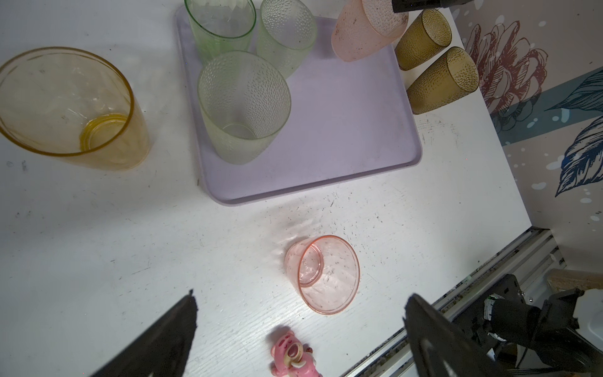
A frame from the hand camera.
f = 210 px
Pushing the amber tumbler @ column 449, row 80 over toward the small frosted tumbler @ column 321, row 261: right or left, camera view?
Left
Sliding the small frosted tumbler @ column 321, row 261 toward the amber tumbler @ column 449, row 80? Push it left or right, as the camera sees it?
Right
